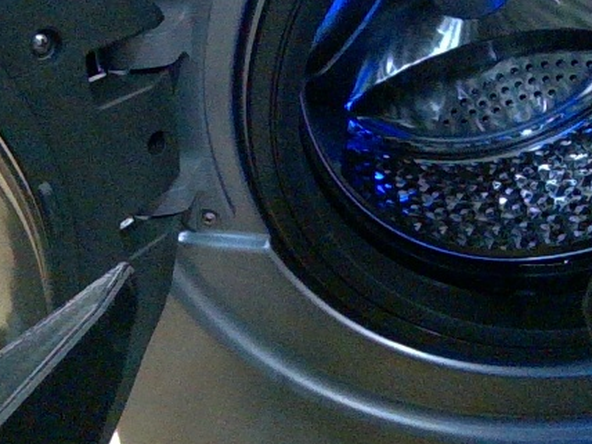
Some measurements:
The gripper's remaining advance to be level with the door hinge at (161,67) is 0.154 meters.
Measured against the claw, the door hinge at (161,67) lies left.
